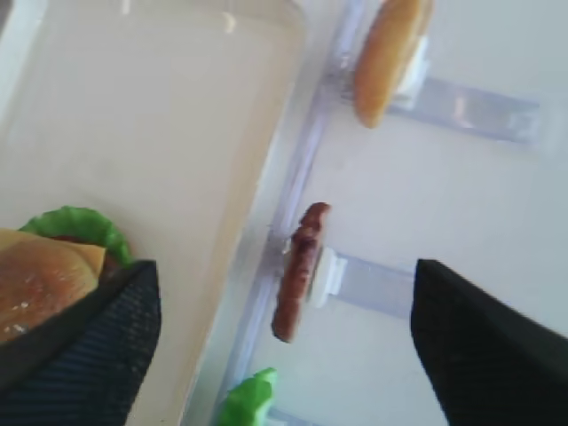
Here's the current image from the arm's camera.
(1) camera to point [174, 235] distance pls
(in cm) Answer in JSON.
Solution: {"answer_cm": 34.9}
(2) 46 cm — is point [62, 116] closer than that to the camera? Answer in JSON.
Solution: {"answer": true}
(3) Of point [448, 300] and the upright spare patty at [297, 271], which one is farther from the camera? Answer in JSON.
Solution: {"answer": "upright spare patty at [297, 271]"}
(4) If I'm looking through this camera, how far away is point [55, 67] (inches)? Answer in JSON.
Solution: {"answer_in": 14.6}
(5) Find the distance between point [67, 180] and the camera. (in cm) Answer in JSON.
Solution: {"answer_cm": 36.3}
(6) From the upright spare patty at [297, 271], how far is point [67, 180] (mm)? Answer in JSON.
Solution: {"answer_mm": 231}
